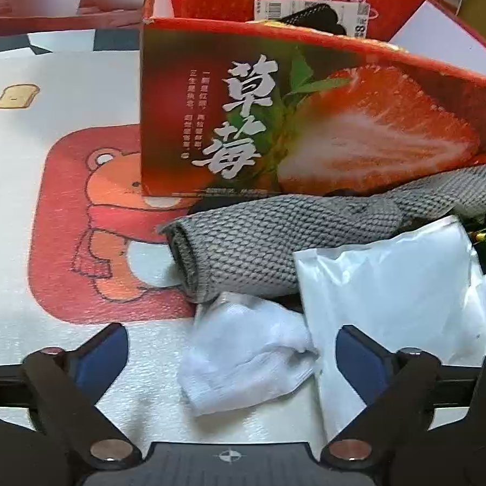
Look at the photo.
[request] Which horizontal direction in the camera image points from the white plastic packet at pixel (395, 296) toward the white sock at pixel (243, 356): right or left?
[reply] left
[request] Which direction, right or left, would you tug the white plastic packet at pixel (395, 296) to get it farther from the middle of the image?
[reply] right
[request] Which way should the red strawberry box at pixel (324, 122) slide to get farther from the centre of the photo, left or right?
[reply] right
